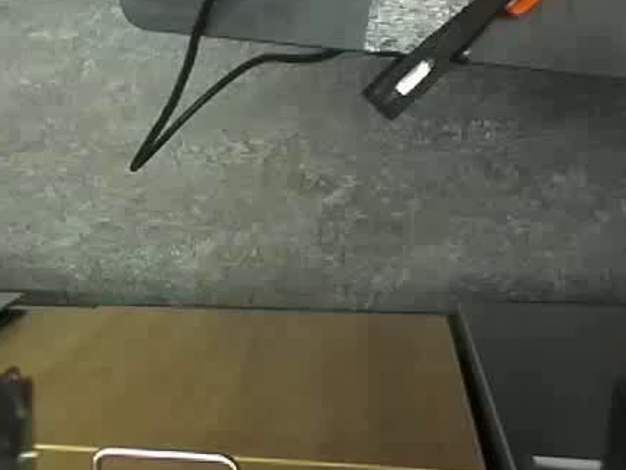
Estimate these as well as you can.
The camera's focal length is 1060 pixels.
Query: For my depth test, please say which of the spot at pixel (576, 450) and the spot at pixel (260, 242) is the farther object.
Result: The spot at pixel (260, 242).
Query: which one is more distant the spot at pixel (44, 157) or the spot at pixel (577, 396)
Result: The spot at pixel (44, 157).
Query: The spot at pixel (531, 137) is how far from the camera? No need to be exact. Spell it out.
Result: One hundred fifty-one centimetres.
Query: In this picture, how far from the camera is the spot at pixel (78, 292)? No need to be exact. Spell it out.
Result: One hundred fifty-eight centimetres.
